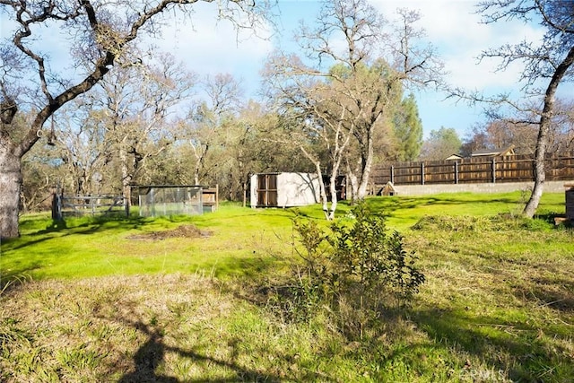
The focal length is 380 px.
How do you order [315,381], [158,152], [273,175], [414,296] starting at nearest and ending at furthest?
[315,381] < [414,296] < [273,175] < [158,152]

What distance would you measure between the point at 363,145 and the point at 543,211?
9.91 metres

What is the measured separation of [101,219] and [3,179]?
6013 mm

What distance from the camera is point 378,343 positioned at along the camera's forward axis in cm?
341

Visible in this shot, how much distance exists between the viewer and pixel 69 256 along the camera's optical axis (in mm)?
8211

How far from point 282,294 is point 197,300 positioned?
110 centimetres

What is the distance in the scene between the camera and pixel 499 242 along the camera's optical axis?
8.73 m

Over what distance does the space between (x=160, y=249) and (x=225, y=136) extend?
1020 inches

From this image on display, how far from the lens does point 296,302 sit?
434 cm

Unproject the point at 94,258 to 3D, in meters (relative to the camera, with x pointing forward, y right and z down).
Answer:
(7.95, -4.01, 1.40)

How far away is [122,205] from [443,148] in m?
49.8

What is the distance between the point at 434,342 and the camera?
131 inches

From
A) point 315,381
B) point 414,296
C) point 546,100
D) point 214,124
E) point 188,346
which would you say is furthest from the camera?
point 214,124

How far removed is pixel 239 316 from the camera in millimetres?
4332

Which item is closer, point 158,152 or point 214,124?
point 158,152

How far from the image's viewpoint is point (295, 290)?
14.7 feet

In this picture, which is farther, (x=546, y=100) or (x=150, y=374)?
(x=546, y=100)

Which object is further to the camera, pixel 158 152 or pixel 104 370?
pixel 158 152

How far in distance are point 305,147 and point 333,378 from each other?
77.6 feet

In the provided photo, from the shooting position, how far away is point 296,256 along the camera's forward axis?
7445 mm

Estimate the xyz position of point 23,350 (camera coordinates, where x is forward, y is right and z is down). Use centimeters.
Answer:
(345, -238, 144)

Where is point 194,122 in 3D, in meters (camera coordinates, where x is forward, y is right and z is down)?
(34.72, -8.46, -6.29)

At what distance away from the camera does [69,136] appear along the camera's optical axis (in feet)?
89.5
